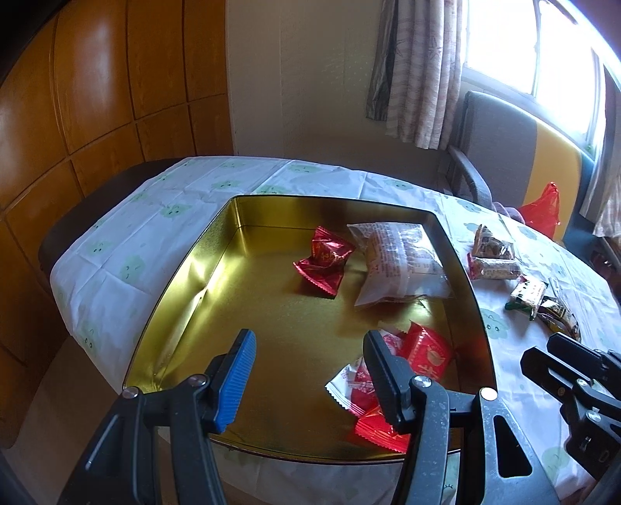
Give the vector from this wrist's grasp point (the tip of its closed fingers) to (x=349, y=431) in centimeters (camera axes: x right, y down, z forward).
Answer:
(3.2, 9.1, 2.4)

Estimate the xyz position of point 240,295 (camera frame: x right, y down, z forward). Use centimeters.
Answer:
(-7.4, 2.6, 25.0)

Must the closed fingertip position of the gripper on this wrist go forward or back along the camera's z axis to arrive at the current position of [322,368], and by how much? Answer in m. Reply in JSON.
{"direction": "forward", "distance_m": 0.064}

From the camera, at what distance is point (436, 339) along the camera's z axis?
182 millimetres

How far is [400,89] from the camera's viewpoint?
30.69 inches

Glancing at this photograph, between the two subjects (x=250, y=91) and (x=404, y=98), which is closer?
(x=404, y=98)

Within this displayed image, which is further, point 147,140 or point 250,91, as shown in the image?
point 250,91

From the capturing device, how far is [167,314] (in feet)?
0.62

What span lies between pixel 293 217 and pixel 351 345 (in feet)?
0.62

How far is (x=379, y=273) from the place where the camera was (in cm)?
20.9

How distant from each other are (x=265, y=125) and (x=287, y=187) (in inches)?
50.48

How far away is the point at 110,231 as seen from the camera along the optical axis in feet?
1.15

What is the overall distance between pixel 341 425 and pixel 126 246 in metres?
0.40

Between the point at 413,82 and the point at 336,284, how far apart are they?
1.04 metres

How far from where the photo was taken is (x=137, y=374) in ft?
0.47

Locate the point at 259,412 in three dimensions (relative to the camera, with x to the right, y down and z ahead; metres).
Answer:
(-0.040, 0.114, 0.166)

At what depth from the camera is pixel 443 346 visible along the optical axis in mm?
180

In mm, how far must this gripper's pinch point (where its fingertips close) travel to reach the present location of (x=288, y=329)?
95

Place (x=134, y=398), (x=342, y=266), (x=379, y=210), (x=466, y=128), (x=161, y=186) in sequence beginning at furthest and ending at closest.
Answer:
(x=466, y=128) > (x=161, y=186) > (x=379, y=210) > (x=342, y=266) > (x=134, y=398)

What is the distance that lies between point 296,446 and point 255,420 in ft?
0.13

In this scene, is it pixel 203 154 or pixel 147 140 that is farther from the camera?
pixel 203 154

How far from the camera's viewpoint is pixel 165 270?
27.7 cm

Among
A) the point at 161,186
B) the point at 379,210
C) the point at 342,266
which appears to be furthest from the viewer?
the point at 161,186

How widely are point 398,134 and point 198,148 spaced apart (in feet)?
3.83

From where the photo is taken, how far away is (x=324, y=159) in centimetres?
139.8

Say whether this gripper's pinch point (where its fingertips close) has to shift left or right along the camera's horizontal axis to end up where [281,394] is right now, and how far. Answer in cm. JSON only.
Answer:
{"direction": "left", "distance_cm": 2.2}

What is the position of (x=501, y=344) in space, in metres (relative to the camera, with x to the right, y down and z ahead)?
(0.226, 0.086, 0.200)
